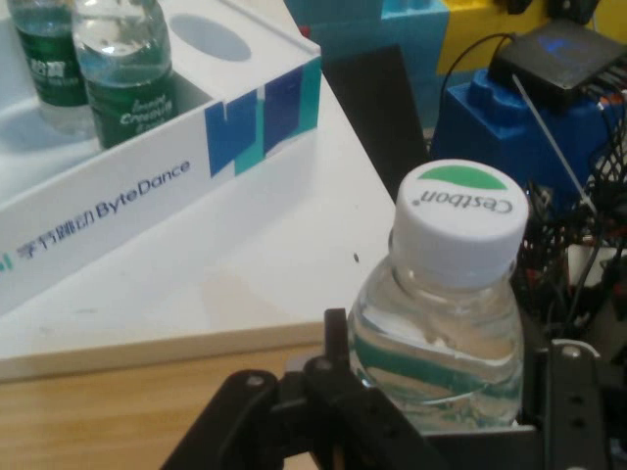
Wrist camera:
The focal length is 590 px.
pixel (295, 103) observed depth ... 19.0 inches.
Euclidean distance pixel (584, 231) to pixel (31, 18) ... 24.8 inches.
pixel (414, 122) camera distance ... 46.4 inches.
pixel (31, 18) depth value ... 16.4 inches.
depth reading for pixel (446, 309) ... 6.1 inches.
